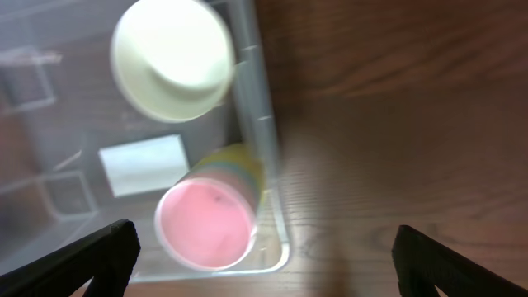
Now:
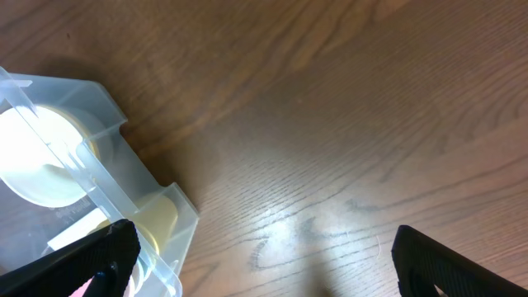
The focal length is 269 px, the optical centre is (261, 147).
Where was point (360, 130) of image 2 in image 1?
[477, 163]
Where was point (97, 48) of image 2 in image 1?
out of view
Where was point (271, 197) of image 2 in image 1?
[358, 193]
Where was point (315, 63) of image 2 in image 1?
[473, 82]
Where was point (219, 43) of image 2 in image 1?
[392, 21]
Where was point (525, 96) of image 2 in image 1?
out of view
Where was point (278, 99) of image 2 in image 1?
[418, 102]
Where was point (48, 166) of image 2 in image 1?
[150, 70]
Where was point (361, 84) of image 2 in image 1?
[504, 121]
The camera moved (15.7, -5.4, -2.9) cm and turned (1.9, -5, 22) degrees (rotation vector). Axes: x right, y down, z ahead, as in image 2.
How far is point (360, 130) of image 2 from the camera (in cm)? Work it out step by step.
Match in image 1: (477, 163)
Lens distortion: small
Corrected for the turn = (477, 163) rotated by (-1.9, 5, -22) degrees = (508, 80)
Disparity in x = 508 − 360 = 148 px
Pixels from centre = 508 − 261 = 247 px
Depth = (focal length × move right − pixels from centre × move ahead) / disparity = (269 × 15.7 − 247 × (-2.9)) / 148 = (4223.3 − (-716.3)) / 148 = 4939.6 / 148 = 33.4 cm
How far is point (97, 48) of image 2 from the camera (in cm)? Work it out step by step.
Match in image 1: out of view, so can't triangulate
Estimated depth ≈ 32.6 cm
